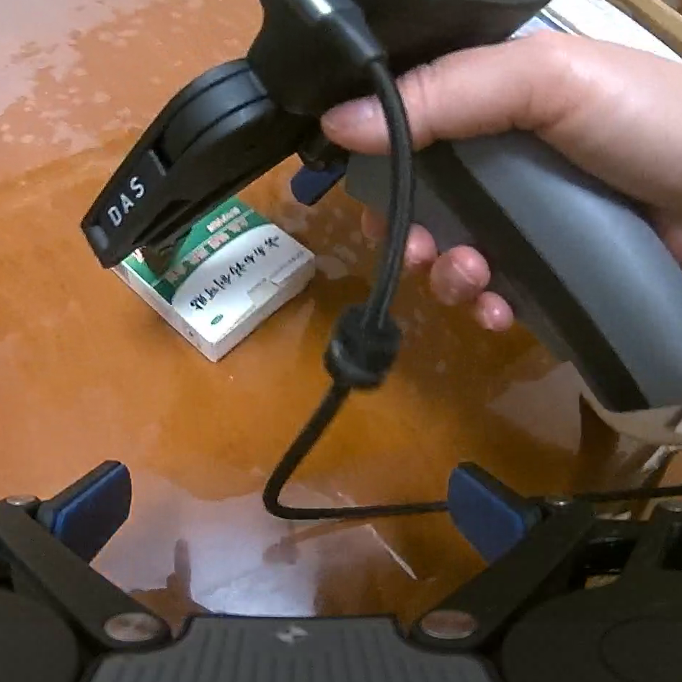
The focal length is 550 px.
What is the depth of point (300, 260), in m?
0.242
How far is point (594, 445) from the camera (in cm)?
23.3
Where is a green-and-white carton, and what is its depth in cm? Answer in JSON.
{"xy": [238, 267], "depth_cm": 23.8}
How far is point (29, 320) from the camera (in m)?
0.245
